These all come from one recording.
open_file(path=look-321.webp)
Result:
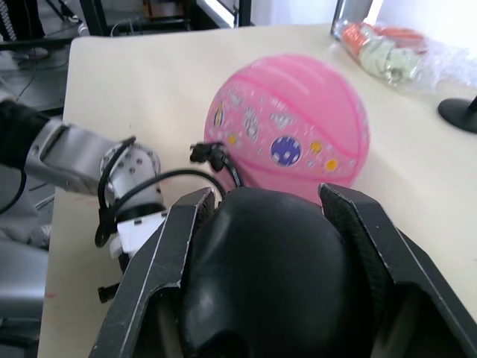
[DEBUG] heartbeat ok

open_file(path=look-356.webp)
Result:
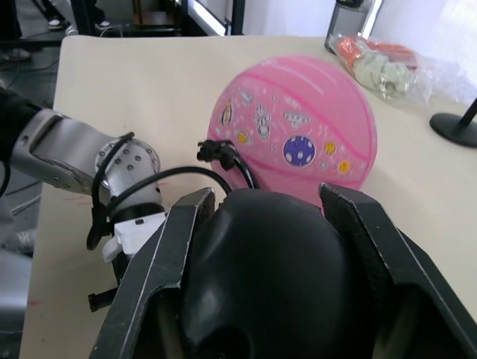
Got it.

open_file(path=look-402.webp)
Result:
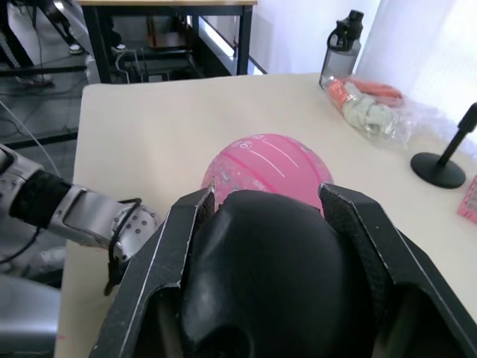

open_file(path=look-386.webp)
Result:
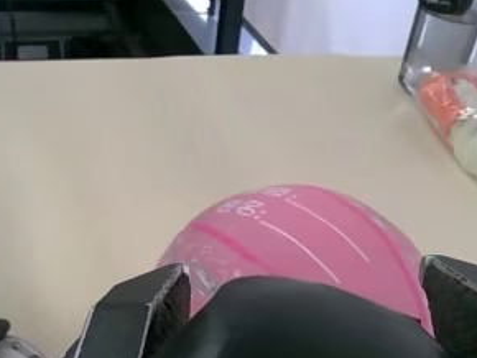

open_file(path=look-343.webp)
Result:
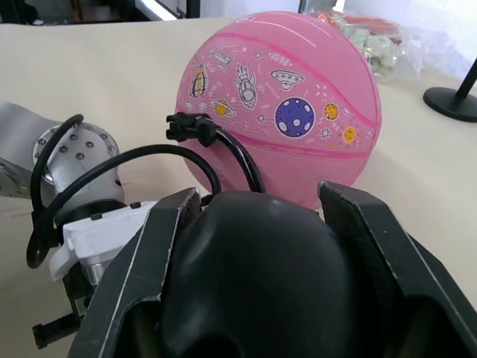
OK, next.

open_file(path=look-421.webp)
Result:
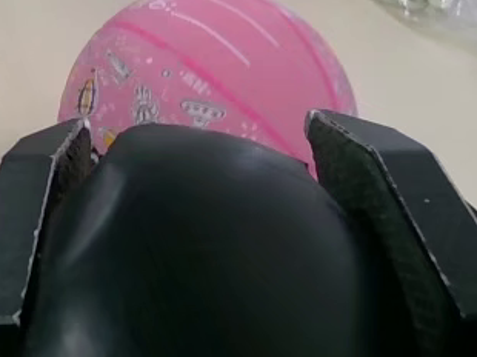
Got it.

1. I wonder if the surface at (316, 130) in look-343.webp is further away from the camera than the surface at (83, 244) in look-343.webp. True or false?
true
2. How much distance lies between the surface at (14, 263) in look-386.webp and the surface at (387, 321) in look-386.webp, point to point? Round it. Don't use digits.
forty-nine centimetres
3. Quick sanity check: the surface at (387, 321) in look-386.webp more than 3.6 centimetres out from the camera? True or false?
true
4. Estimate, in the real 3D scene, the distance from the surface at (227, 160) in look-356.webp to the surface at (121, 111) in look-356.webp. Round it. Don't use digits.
thirty-three centimetres
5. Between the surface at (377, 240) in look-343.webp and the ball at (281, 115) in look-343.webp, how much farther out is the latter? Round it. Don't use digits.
fifteen centimetres
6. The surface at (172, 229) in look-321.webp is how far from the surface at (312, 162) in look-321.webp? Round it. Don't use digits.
twenty centimetres
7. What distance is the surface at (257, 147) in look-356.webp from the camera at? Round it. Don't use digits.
twenty-four centimetres
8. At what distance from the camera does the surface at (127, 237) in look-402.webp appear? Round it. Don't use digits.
thirty-three centimetres
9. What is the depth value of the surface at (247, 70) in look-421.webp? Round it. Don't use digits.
twenty-nine centimetres
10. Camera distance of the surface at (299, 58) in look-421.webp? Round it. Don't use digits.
thirty-one centimetres
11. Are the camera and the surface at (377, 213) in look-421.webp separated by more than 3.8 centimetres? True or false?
true
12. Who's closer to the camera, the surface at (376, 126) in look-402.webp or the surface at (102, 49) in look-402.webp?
the surface at (376, 126) in look-402.webp
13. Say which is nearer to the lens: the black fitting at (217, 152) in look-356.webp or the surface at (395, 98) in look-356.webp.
the black fitting at (217, 152) in look-356.webp
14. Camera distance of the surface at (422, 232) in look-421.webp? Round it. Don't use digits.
seven centimetres
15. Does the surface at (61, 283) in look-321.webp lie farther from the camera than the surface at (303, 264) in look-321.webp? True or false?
true
